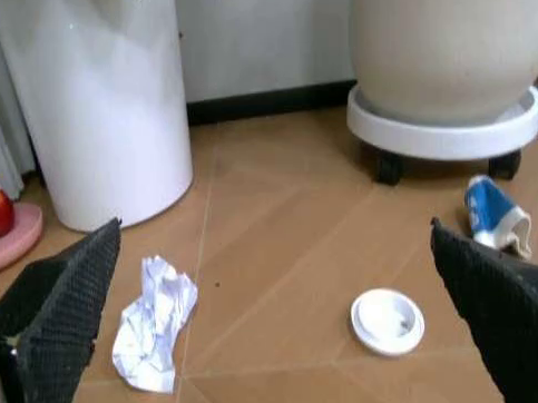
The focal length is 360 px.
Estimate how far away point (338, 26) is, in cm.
110.6
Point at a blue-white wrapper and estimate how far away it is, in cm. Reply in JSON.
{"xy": [492, 215], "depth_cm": 59.3}
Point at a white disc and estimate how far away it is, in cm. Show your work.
Location: (388, 322)
Opposite edges: (363, 344), (410, 298)
Span in pixels = sqrt((410 - 363)^2 + (344 - 298)^2) = 66 px
True span: about 9.1 cm
Distance from the camera = focal length * true span / span in pixels = 360 * 9.1 / 66 = 49.6 cm
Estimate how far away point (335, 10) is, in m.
1.091
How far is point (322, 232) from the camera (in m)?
0.689
